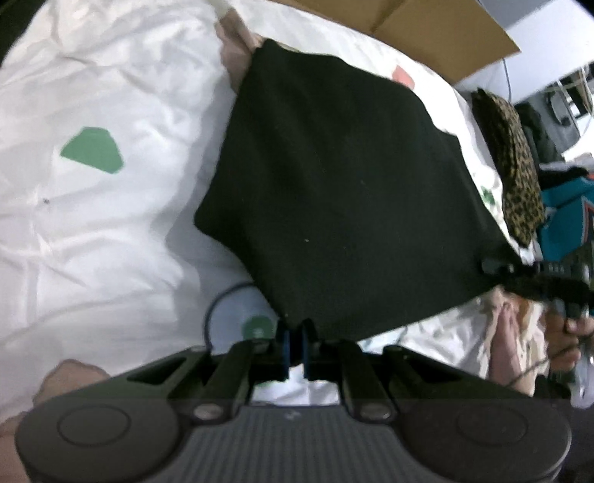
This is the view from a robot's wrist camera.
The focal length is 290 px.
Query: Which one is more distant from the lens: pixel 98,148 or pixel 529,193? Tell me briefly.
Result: Pixel 529,193, by depth.
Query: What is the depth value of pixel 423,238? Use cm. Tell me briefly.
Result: Depth: 25.6 cm.
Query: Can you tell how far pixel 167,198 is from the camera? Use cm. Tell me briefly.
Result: Somewhere near 18.0 cm.
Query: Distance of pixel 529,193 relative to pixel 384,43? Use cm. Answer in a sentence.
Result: I'd say 40.4 cm.
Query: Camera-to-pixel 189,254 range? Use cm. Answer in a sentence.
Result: Pixel 189,254 sits about 17.8 cm away.
